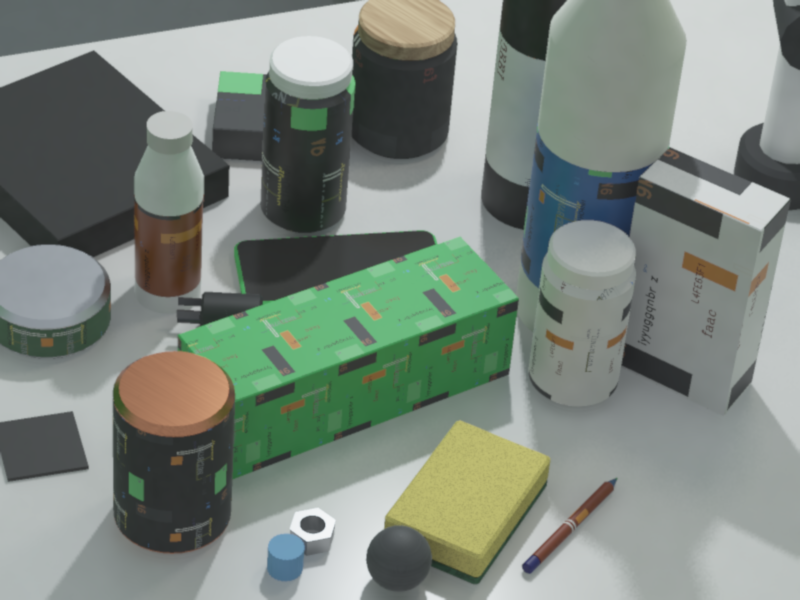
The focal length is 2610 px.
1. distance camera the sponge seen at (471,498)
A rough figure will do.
1.6 m
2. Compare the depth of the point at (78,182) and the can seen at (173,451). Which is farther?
The point at (78,182)
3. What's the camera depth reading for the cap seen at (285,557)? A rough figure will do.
1.6 m
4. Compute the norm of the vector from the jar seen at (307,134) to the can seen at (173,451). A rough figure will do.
0.3 m
